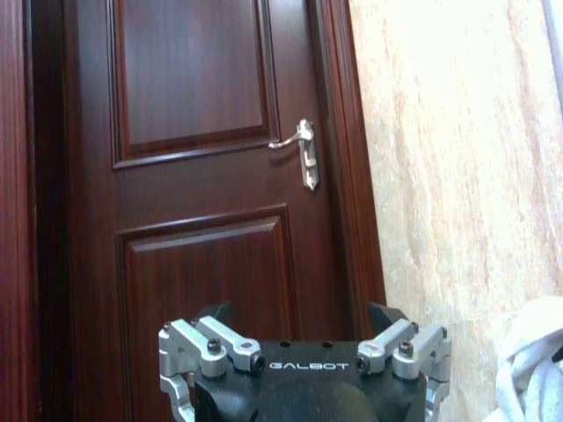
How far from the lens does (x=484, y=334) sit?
61.7 cm

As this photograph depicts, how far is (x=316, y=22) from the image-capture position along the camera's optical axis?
0.734 m

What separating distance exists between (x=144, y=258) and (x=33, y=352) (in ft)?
0.803

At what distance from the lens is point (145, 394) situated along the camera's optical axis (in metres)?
0.683

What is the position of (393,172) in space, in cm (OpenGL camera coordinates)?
(24.6, 6.9, -65.9)

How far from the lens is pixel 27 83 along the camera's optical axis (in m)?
0.636

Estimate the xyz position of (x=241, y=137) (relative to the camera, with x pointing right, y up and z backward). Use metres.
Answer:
(-0.118, 0.148, -0.754)

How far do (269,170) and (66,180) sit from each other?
0.510 meters

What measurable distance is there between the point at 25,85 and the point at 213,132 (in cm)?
40.9

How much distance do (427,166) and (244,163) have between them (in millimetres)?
441

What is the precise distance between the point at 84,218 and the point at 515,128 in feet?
3.477

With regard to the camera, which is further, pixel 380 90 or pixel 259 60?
pixel 259 60

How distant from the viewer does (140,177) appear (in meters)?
0.733

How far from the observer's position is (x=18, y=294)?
22.88 inches

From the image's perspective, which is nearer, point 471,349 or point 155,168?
point 471,349

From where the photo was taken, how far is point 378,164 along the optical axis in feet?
2.168

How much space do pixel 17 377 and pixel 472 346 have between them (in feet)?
3.070

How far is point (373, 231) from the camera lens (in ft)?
2.067

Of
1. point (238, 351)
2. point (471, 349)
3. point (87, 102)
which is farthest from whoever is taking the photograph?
point (87, 102)

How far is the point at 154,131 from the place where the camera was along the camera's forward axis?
74.7 cm

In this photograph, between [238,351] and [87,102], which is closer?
[238,351]

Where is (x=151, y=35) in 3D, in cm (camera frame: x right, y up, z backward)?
(-36.6, 36.1, -77.5)

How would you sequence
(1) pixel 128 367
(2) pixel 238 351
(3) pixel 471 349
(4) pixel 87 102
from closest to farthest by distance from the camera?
(2) pixel 238 351 → (3) pixel 471 349 → (1) pixel 128 367 → (4) pixel 87 102
